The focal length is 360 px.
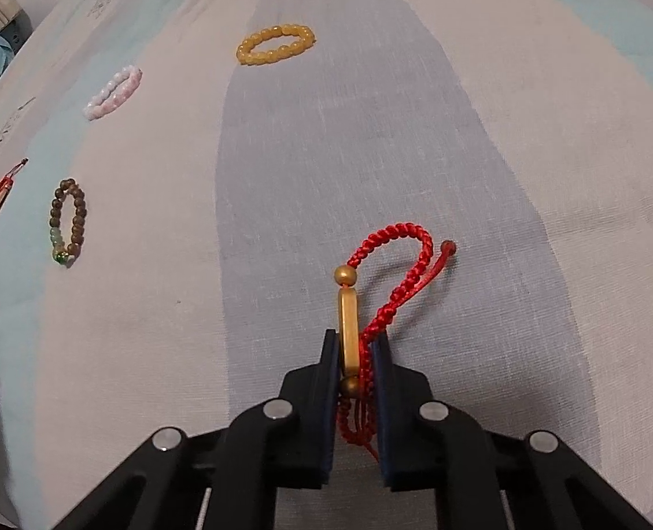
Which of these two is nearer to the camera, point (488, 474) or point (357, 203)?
point (488, 474)

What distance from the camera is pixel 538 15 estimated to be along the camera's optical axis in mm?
208

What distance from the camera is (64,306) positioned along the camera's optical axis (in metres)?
0.18

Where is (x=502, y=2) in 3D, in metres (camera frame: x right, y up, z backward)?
(0.152, 0.237, -0.226)

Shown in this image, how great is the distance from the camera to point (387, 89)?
19.2cm

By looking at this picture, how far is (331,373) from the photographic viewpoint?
0.303 feet

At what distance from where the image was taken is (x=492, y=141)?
0.529 ft

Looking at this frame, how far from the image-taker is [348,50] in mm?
221

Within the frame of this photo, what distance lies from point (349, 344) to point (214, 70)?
0.25 meters

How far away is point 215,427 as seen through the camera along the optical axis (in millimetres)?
134

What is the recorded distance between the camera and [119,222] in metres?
0.20

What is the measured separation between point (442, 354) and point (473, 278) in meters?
0.03

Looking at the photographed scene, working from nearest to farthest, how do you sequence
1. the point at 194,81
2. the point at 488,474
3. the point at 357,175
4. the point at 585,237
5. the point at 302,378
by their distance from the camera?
1. the point at 488,474
2. the point at 302,378
3. the point at 585,237
4. the point at 357,175
5. the point at 194,81

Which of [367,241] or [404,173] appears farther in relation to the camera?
[404,173]

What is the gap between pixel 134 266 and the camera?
17.9cm

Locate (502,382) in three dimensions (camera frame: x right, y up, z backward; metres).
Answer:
(0.065, -0.044, -0.116)

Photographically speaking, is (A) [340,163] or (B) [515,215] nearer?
(B) [515,215]

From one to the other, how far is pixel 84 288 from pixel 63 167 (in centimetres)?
15.1

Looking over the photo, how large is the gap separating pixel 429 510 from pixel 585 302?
103 mm

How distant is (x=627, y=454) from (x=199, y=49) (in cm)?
41.9

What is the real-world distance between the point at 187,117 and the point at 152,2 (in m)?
0.51

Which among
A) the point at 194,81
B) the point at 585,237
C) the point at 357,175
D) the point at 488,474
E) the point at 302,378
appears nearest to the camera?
the point at 488,474

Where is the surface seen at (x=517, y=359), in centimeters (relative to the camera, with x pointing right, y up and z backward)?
(7.1, -3.7, -11.8)
